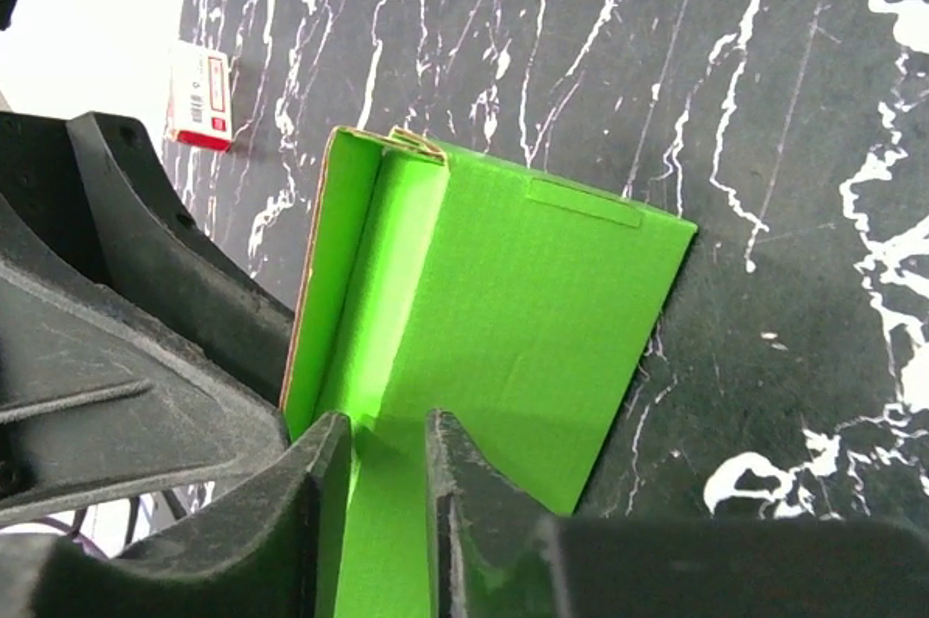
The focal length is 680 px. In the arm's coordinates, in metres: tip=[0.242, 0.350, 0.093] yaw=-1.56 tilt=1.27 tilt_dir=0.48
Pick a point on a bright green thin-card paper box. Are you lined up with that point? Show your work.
Bright green thin-card paper box: at (488, 272)
Spot straight below the gripper: (546, 427)
Gap right in the image ≈ 0.016 m (as if seen from straight overhead; perspective puts the point's pixel left of the landing spot)
Gap up in the image ≈ 0.034 m
Image right, in the arm's axes = (cos(yaw), sin(yaw)) = (cos(-1.56), sin(-1.56)) = (0.011, -1.000)
Image up, in the arm's axes = (-sin(yaw), cos(yaw)) = (1.000, 0.011)
Move = gap right × image right + gap up × image up = 0.016 × (0.011, -1.000) + 0.034 × (1.000, 0.011) = (0.034, -0.016) m
New position = tip + move = (0.242, 0.350) + (0.034, -0.016) = (0.276, 0.334) m
Length of the move = √(0.034² + (-0.016)²) = 0.038 m
Lined up (within 0.02 m)? 0.038 ≥ 0.02, so no
